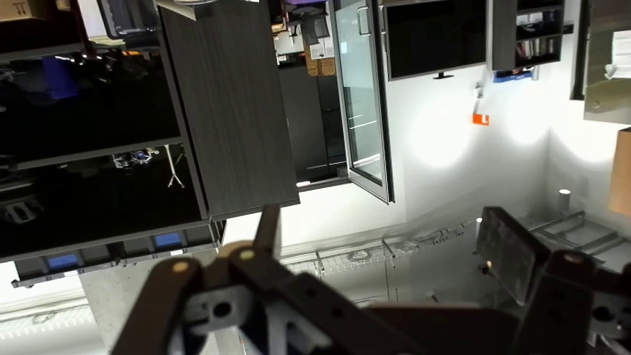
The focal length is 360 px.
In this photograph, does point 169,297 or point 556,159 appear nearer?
point 169,297

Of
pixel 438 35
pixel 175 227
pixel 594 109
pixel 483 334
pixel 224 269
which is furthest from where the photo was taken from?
pixel 438 35

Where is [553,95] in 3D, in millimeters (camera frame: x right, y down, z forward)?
(2403, -823, 3656)

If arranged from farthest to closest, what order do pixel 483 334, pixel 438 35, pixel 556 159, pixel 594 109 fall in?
pixel 556 159 > pixel 438 35 > pixel 594 109 > pixel 483 334

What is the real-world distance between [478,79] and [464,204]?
4.338 ft

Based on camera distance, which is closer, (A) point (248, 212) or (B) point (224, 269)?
(B) point (224, 269)

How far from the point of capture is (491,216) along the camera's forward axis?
15.0cm

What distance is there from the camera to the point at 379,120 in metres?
3.451

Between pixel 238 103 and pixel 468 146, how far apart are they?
9.844ft

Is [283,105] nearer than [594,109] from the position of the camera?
Yes

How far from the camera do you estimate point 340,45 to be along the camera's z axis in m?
4.154

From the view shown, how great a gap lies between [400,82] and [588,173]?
2069 millimetres

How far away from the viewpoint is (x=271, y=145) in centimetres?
145.0

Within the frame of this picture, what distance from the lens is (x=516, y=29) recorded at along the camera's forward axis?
3.371 m

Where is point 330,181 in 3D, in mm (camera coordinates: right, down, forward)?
(152, 41, 3887)

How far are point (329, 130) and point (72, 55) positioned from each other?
11.904ft

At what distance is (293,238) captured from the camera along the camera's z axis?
395.9cm

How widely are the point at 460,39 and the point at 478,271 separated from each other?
8.577 feet

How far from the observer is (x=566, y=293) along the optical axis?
0.296 feet

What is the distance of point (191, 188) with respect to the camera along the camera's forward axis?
148.8 centimetres

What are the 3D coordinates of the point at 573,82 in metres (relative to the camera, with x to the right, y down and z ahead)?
(2.432, -0.895, 3.418)

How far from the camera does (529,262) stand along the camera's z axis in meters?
0.125

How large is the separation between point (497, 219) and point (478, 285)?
15.484 ft
